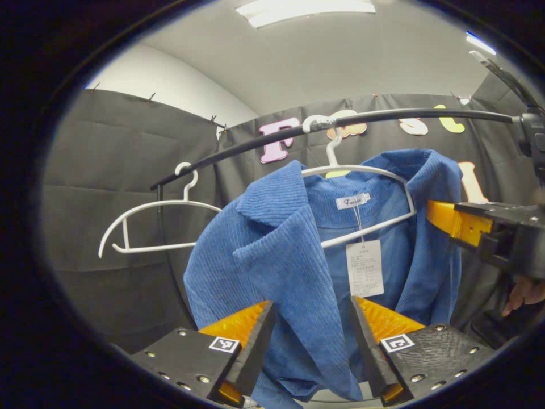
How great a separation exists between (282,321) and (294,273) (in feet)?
0.225

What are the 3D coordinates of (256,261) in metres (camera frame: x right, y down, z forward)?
(-0.015, 0.055, 0.150)

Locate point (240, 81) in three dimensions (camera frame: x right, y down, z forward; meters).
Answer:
(-0.571, -1.988, 2.030)

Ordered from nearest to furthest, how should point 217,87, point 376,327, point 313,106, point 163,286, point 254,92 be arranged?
point 376,327
point 163,286
point 313,106
point 217,87
point 254,92

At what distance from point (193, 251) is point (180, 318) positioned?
39.81 inches

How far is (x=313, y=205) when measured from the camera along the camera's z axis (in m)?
0.235

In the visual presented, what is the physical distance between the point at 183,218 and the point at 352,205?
3.385 ft

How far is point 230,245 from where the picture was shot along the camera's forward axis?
170 millimetres

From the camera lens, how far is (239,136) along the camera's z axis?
1337 mm

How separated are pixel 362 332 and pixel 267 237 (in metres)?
0.111

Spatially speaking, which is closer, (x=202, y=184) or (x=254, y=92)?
(x=202, y=184)

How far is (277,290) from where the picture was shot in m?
0.146

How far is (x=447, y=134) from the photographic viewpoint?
61.5 centimetres

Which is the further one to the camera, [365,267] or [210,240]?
[365,267]

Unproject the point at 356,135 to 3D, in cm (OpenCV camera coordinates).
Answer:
(48.0, -47.5, 92.6)

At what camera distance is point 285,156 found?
1.106m

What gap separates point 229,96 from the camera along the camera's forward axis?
212.8 centimetres

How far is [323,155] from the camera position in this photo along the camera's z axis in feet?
3.272

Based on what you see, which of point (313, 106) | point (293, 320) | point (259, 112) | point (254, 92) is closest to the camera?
point (293, 320)

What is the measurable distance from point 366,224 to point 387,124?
39.67 inches

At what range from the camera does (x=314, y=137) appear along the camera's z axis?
41.73 inches

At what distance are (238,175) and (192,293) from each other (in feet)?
3.686

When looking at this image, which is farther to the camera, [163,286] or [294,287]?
[163,286]
